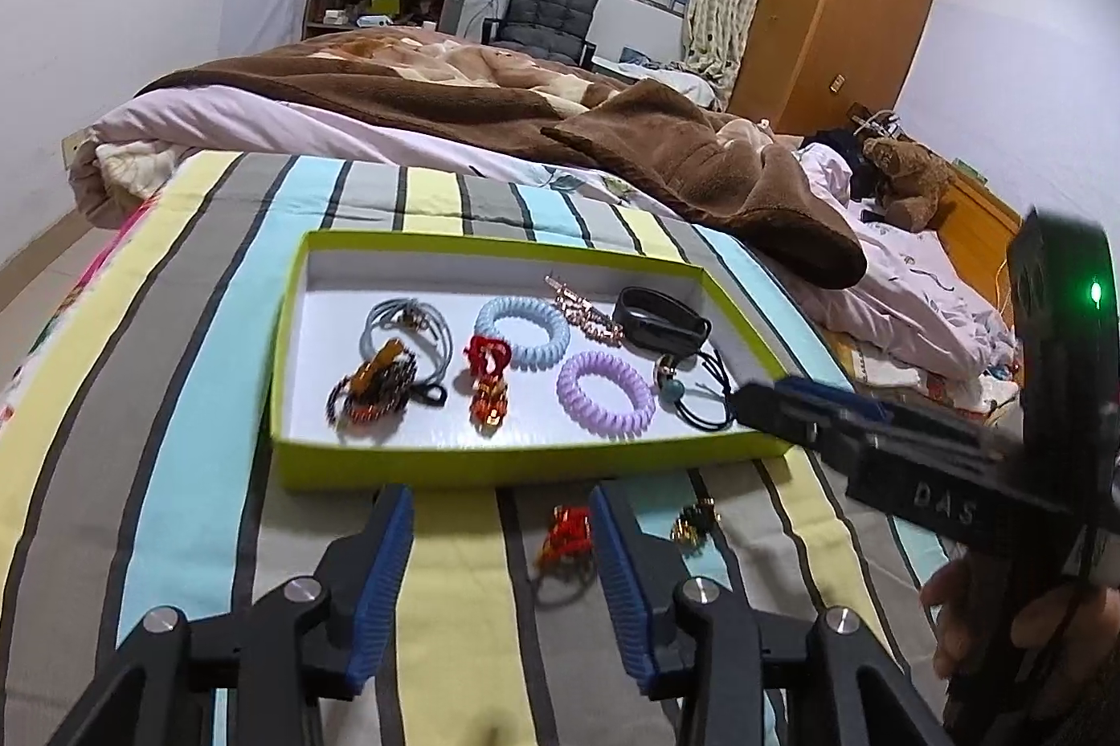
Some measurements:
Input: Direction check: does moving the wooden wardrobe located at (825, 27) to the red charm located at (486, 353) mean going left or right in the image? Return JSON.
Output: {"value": "left"}
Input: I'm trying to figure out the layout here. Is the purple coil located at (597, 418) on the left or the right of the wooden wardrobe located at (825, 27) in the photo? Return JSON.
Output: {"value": "left"}
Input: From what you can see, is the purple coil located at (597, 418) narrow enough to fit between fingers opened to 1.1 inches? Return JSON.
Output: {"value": false}
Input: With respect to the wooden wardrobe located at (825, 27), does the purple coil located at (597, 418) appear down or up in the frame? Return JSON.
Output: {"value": "down"}
